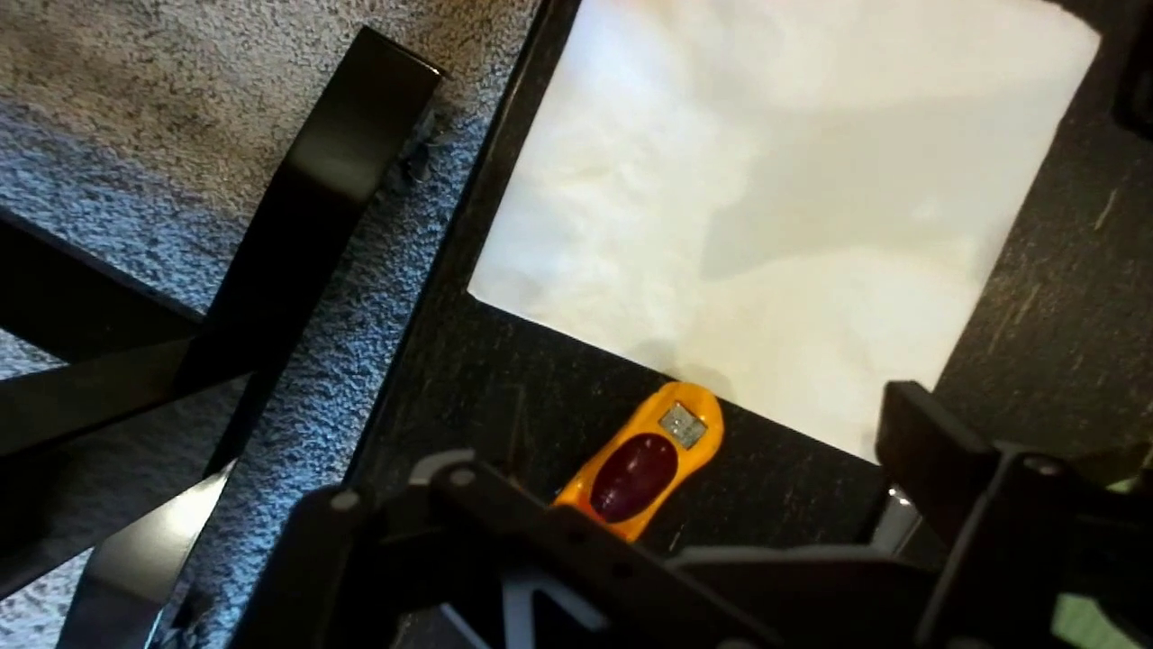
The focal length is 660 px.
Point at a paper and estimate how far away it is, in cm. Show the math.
Pixel: (786, 147)
Edges: (559, 66), (999, 248)
Apparent span = √((999 − 559)² + (248 − 66)²) = 476 px
Real span ≈ 16.4 cm
Depth = focal length × real span / apparent span = 660 × 16.4 / 476 = 22.7 cm
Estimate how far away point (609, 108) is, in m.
0.223
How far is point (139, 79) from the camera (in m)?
0.620
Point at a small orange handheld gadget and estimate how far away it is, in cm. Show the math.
Pixel: (667, 443)
Edges: (617, 434), (674, 488)
Apparent span = √((674 − 617)² + (488 − 434)²) = 79 px
Real span ≈ 2.7 cm
Depth = focal length × real span / apparent span = 660 × 2.7 / 79 = 22.6 cm
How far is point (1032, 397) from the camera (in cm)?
23.7
